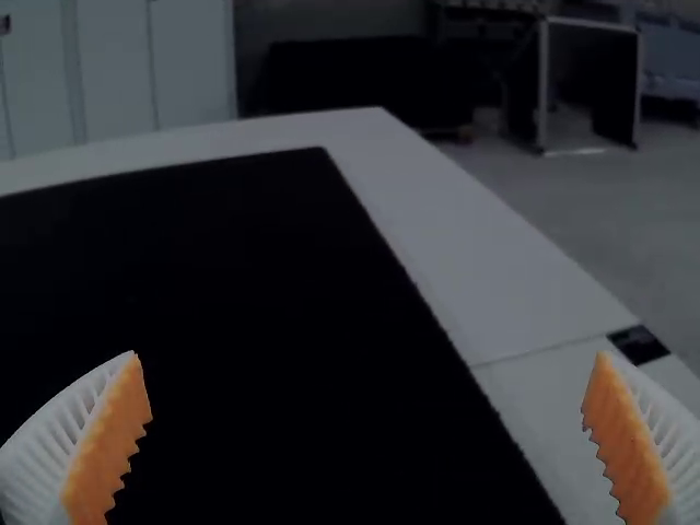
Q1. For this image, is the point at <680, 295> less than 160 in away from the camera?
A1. Yes

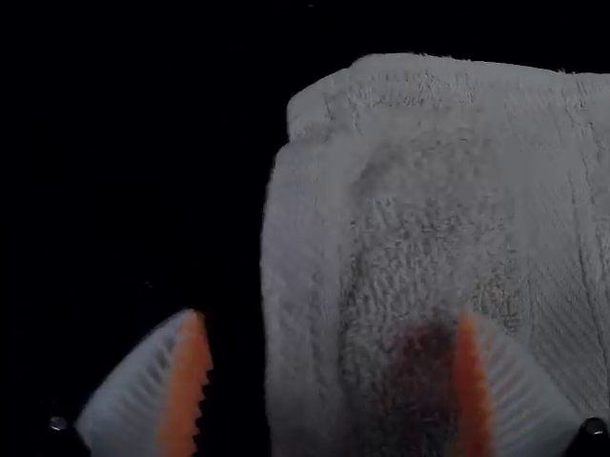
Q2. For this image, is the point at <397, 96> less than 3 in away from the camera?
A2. No

